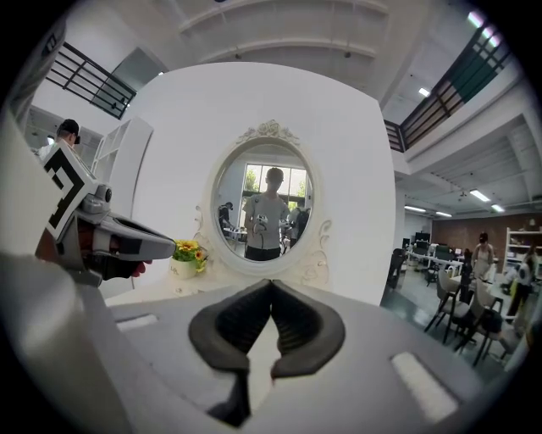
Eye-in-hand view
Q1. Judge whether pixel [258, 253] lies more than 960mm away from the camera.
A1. no

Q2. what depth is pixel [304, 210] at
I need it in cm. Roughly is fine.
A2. It's 54cm away.

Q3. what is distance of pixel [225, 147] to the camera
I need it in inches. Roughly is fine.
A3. I'd say 22in.

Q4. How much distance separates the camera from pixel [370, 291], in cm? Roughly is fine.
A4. 48cm.

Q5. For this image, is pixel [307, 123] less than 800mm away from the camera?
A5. yes

